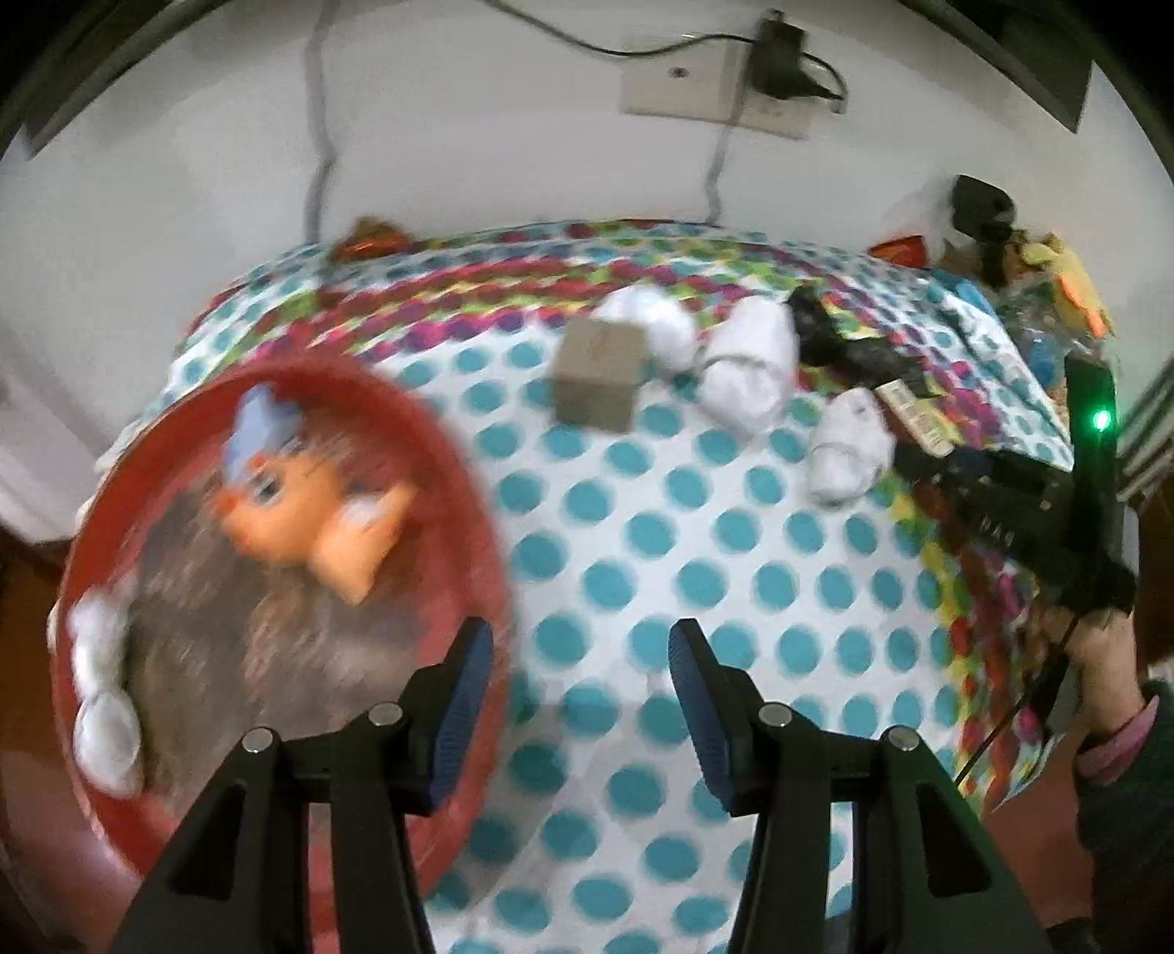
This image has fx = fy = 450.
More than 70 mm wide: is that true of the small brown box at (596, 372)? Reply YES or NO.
NO
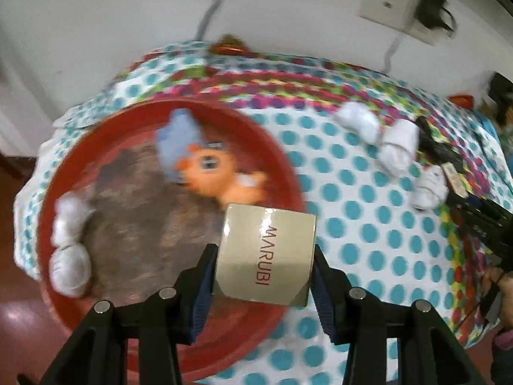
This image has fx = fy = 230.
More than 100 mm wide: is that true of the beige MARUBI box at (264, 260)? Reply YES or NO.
NO
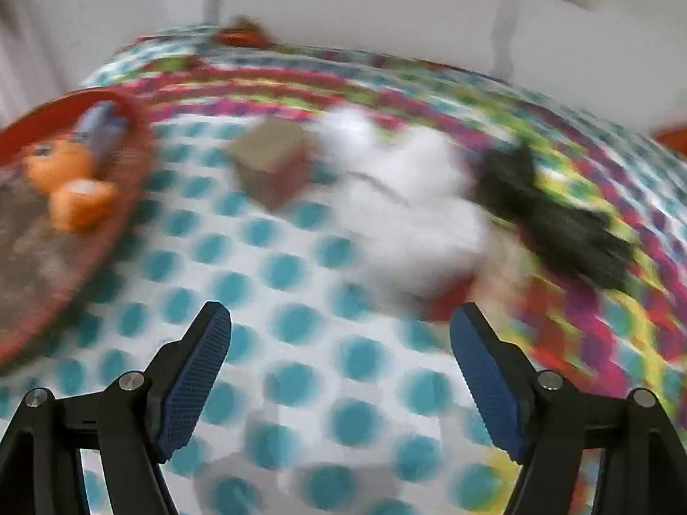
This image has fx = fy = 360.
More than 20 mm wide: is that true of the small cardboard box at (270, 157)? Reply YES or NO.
YES
